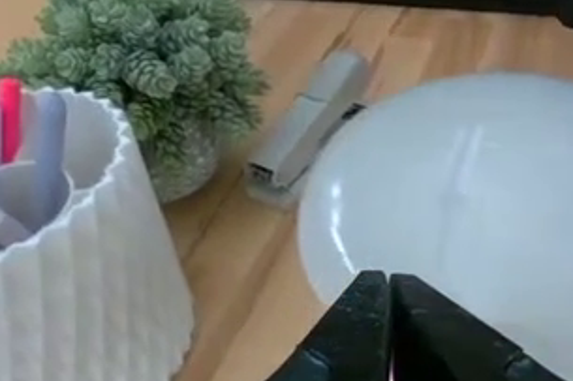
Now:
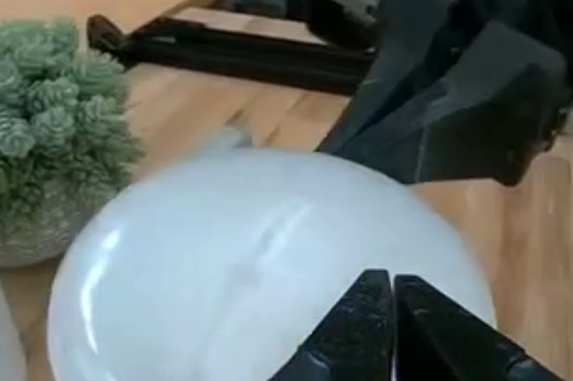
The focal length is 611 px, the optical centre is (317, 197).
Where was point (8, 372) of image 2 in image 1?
[182, 299]
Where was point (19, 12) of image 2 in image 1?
out of view
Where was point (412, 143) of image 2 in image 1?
moved
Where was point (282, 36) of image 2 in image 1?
out of view
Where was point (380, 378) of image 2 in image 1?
on the gripper
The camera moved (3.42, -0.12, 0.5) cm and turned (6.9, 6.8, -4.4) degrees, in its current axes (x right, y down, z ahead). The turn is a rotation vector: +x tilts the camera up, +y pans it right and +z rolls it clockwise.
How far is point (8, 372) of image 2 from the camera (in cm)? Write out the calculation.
Same point in image 1: (182, 299)
Lens distortion: small
With the camera's turn undone = (182, 299) rotated by (-6.9, -6.8, 4.4) degrees = (88, 367)
Disparity in x = 88 - 8 = 80 px
Pixels from centre = 88 - 317 = -229 px
Depth = (focal length * move right - pixels from centre * move ahead) / disparity = (611 * 3.42 - (-229) * 0.5) / 80 = (2089.62 - (-114.5)) / 80 = 2204.12 / 80 = 27.6 cm
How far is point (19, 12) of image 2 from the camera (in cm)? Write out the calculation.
Same point in image 1: out of view, so can't triangulate
Depth by eye ~ 74.2 cm
